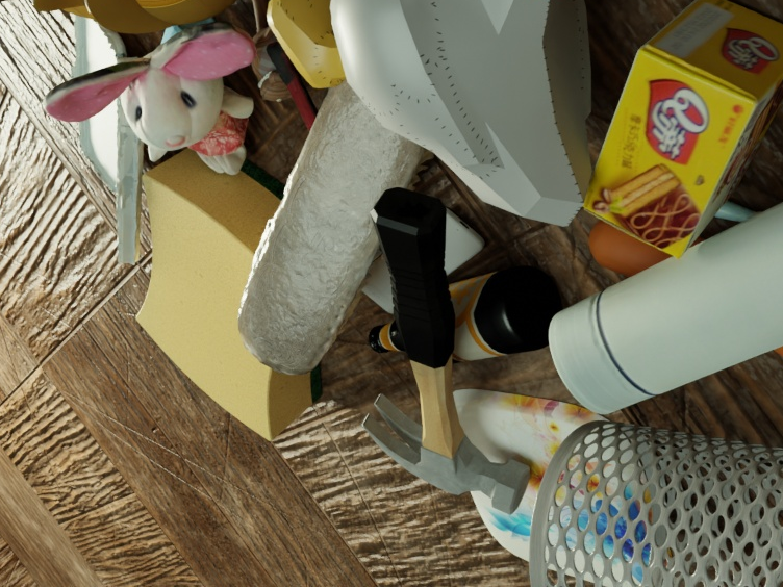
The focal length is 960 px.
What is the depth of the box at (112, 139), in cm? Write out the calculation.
Edges: (90, 18), (131, 264)
Actual size parallel to the image plane ≈ 23.7 cm
Size in pixels = √((131 - 90)² + (264 - 18)²) = 249 px
Distance = focal length · actual size / size in pixels = 960 · 23.7 / 249 = 91.4 cm
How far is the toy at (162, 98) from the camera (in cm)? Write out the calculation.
Edges: (44, 101), (254, 102)
Actual size parallel to the image plane ≈ 16.4 cm
Size in pixels = √((254 - 44)² + (102 - 101)²) = 210 px
Distance = focal length · actual size / size in pixels = 960 · 16.4 / 210 = 75.0 cm
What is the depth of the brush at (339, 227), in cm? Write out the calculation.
Edges: (378, 121), (261, 363)
Actual size parallel to the image plane ≈ 19.4 cm
Size in pixels = √((378 - 261)² + (363 - 121)²) = 269 px
Distance = focal length · actual size / size in pixels = 960 · 19.4 / 269 = 69.2 cm
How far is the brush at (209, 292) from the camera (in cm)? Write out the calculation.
Edges: (192, 152), (256, 432)
Actual size parallel to the image plane ≈ 27.0 cm
Size in pixels = √((256 - 192)² + (432 - 152)²) = 287 px
Distance = focal length · actual size / size in pixels = 960 · 27.0 / 287 = 90.3 cm
